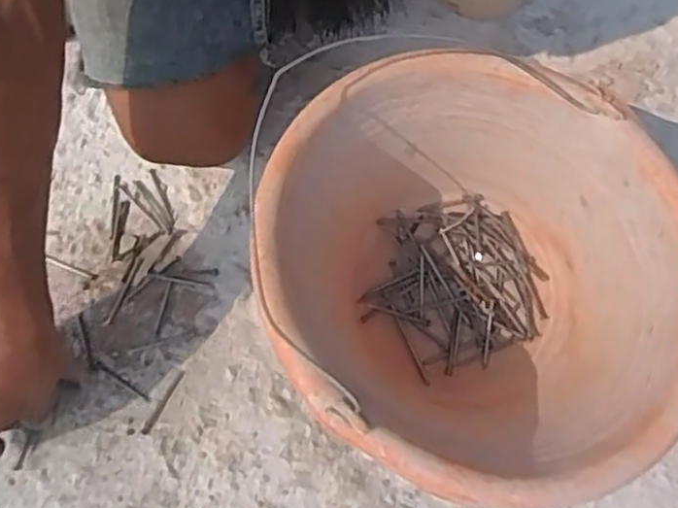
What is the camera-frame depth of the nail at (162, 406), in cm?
54.0
